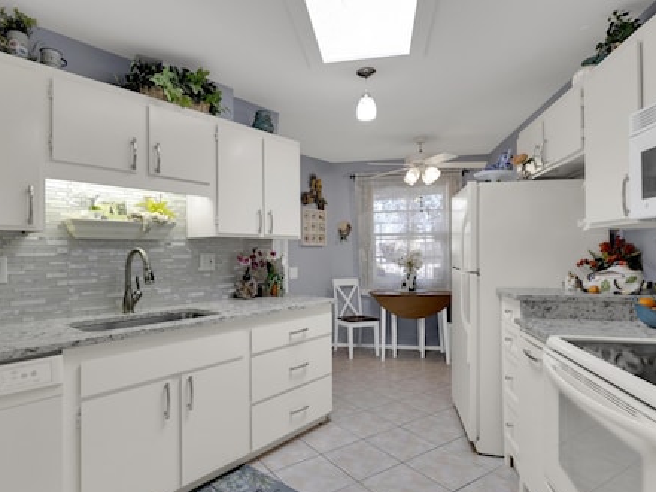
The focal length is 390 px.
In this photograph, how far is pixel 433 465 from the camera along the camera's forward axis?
2229 millimetres

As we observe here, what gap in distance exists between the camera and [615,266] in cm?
202

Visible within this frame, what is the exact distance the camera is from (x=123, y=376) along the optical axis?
159 cm

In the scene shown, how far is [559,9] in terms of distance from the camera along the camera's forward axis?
6.57 feet

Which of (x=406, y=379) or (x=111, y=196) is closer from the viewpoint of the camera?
(x=111, y=196)

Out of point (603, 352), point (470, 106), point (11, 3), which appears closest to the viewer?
point (603, 352)

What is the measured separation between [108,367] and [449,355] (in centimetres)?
363

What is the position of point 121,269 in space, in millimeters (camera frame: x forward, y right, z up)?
(2175, -1188, -135)

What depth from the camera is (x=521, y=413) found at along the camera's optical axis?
75.8 inches

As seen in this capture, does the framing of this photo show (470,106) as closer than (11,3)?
No

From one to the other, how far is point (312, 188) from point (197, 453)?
11.4 feet

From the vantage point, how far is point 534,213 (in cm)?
238

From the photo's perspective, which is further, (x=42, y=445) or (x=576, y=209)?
(x=576, y=209)

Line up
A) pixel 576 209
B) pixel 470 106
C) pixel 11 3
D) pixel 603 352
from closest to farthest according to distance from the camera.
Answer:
1. pixel 603 352
2. pixel 11 3
3. pixel 576 209
4. pixel 470 106

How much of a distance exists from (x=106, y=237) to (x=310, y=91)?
1719mm

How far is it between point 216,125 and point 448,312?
3.41 metres

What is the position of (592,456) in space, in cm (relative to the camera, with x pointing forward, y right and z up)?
(116, 76, -61)

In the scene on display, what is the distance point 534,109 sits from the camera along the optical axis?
3.43m

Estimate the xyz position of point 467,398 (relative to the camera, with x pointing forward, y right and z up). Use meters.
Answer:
(2.55, 0.89, -0.99)

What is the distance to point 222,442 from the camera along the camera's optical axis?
6.54 feet

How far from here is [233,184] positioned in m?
2.53

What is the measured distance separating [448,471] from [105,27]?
9.77ft

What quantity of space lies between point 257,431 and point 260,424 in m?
0.04
